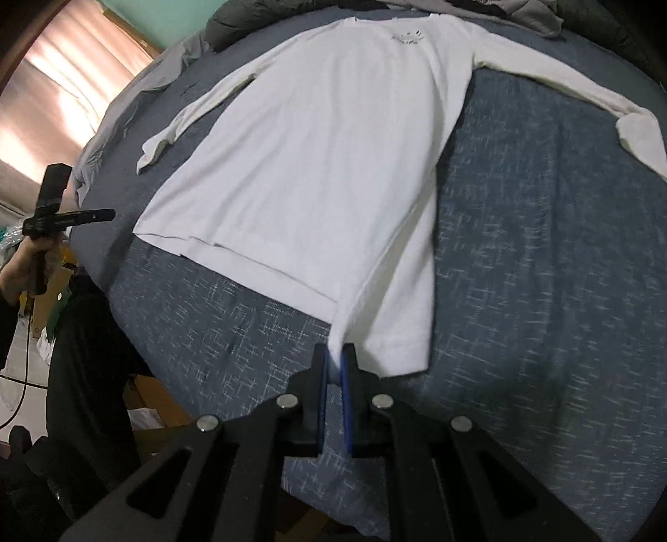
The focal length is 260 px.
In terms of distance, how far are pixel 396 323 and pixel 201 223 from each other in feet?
0.802

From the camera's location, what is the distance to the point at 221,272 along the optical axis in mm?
226

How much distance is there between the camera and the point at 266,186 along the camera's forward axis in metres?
0.236

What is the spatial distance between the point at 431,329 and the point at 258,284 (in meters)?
0.138

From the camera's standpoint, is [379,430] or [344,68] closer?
[379,430]

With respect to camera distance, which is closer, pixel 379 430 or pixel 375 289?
pixel 379 430

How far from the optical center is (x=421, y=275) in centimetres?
14.8

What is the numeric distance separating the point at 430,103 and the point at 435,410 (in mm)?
226

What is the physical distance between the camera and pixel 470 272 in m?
0.148

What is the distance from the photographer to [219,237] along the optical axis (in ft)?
0.794

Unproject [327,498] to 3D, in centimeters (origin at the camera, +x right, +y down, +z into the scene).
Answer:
(-0.4, 14.6, 13.0)

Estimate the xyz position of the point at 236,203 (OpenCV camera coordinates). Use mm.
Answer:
(-102, -88, 248)

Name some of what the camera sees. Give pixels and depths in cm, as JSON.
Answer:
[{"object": "white long-sleeve shirt", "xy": [333, 166], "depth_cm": 19.9}]

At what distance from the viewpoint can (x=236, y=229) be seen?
0.235 m

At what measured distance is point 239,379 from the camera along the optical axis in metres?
0.183

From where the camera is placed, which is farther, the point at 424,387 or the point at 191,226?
the point at 191,226

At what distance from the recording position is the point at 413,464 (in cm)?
5.0

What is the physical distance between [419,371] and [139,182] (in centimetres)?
63.8
